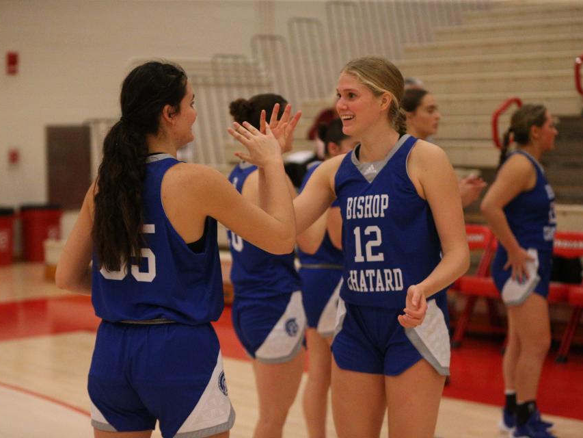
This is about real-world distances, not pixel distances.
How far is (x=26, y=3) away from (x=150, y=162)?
805 inches

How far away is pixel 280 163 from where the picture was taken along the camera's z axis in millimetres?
5027

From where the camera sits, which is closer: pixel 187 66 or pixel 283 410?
pixel 283 410

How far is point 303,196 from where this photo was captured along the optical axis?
5965 mm

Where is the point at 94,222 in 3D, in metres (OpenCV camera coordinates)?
(-0.53, 0.01, 4.74)

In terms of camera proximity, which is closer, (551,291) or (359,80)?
(359,80)

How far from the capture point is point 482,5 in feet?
90.6

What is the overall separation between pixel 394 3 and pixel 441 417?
61.3 feet

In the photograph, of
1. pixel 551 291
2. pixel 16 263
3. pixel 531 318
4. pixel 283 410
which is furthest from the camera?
pixel 16 263

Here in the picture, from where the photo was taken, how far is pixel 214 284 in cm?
484

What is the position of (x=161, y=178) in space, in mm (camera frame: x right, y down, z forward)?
(-345, -106, 4677)

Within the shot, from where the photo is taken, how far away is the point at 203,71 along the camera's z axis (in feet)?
83.4

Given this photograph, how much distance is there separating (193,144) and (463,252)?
68.5 feet

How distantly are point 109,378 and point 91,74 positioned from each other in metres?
21.2

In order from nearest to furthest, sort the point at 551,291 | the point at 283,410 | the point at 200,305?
the point at 200,305, the point at 283,410, the point at 551,291

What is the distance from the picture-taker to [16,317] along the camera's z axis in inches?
663

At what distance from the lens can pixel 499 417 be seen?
33.9 ft

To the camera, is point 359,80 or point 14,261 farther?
point 14,261

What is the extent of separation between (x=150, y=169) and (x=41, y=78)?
67.7ft

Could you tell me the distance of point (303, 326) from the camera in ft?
24.5

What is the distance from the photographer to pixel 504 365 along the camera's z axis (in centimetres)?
982

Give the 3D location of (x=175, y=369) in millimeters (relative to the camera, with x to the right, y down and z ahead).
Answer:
(-307, 396, 4653)

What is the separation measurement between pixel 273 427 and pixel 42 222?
17773mm
